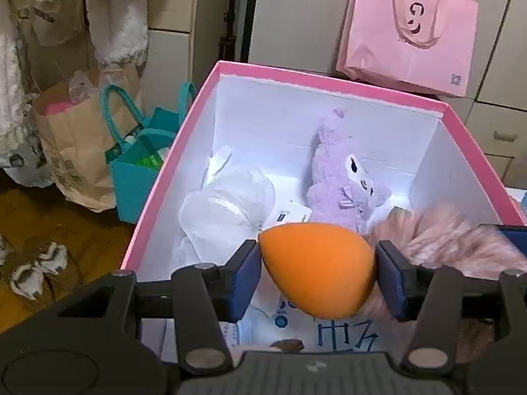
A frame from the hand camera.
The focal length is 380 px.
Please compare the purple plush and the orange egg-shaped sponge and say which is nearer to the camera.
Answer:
the orange egg-shaped sponge
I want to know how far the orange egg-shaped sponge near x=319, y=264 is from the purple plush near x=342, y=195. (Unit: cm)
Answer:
15.1 cm
